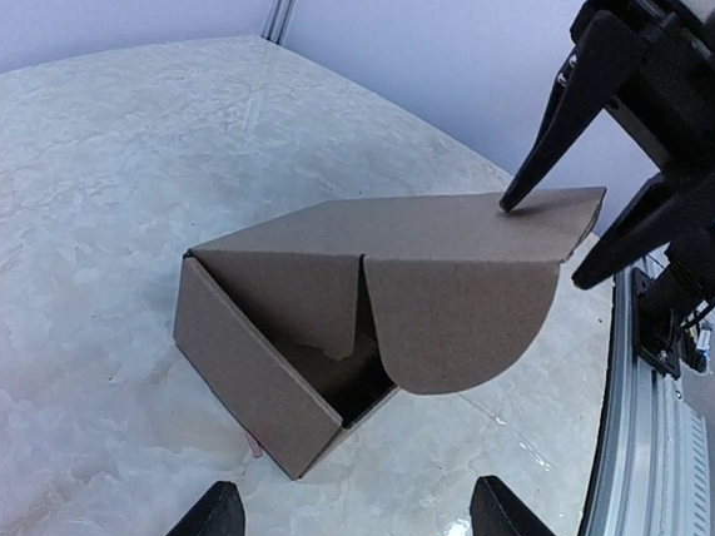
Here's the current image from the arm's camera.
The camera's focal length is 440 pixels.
The camera depth at the spot at (387,20) is sixty-eight centimetres.
Taking depth into account, the spot at (258,366) and the spot at (708,127) are twenty centimetres apart.
Checking the spot at (283,400) against the spot at (197,70), the farther from the camera turns out to be the spot at (197,70).
Of the spot at (671,232) and the spot at (258,366), nearest the camera position is the spot at (671,232).
